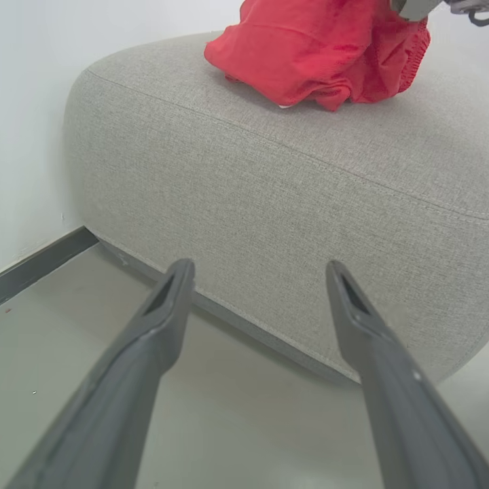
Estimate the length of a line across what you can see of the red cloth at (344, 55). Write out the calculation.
Physical span: about 22.1 cm
Edges: (204, 55), (423, 55)
Span in the image = 423 - 204 = 219 px
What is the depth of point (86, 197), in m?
0.449
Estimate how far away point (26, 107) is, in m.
0.415
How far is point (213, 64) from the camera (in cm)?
34.1
